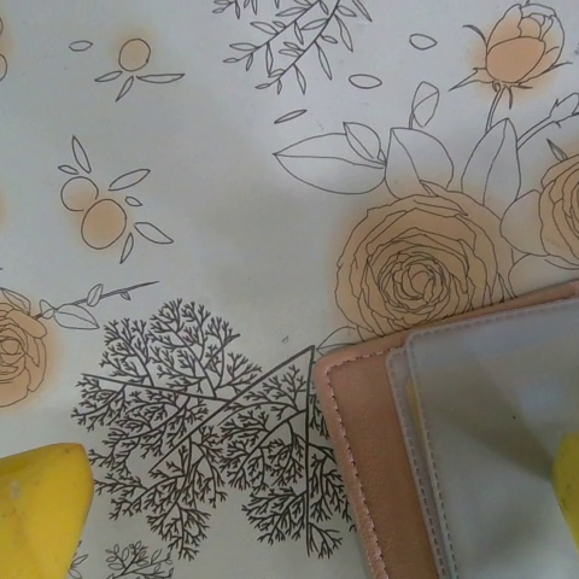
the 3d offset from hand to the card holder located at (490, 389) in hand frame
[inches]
right 1.4, then up 0.4, then forward 0.4

